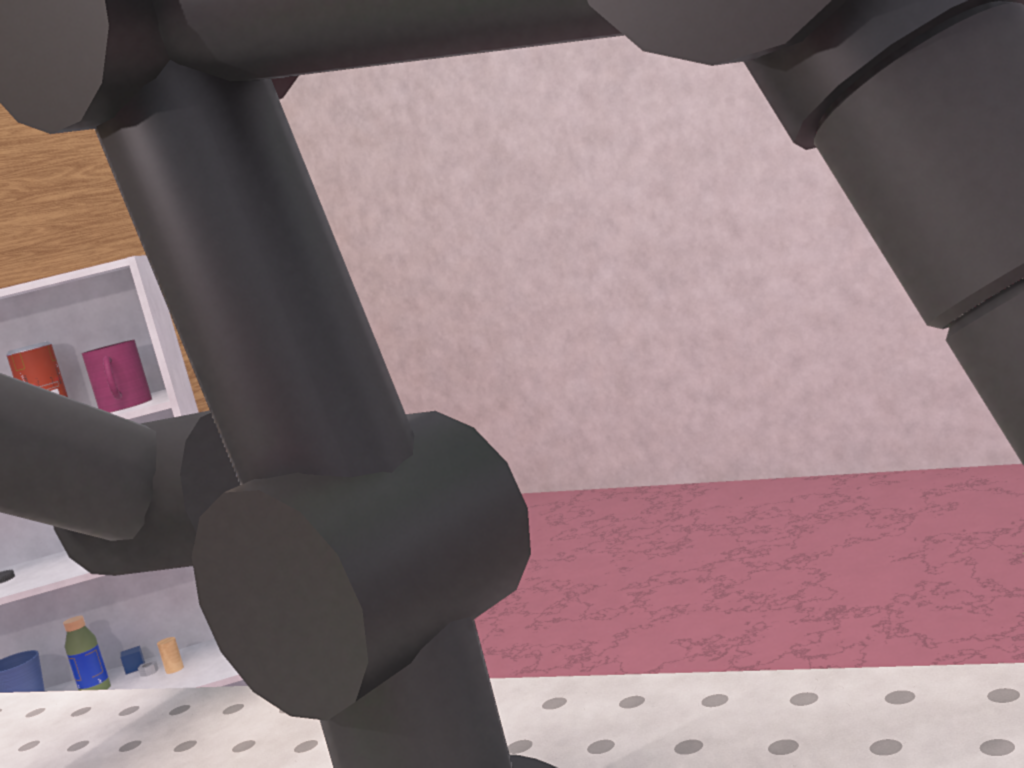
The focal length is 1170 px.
Query: What depth would a depth sensor at the camera report for the spot at column 743, row 396?
Result: about 357 cm
Query: What depth would a depth sensor at the camera report for the spot at column 851, row 279?
Result: about 328 cm
Query: What depth would a depth sensor at the camera report for the spot at column 606, row 715?
Result: about 68 cm
Query: What depth would a depth sensor at the camera report for the spot at column 742, row 203?
Result: about 340 cm
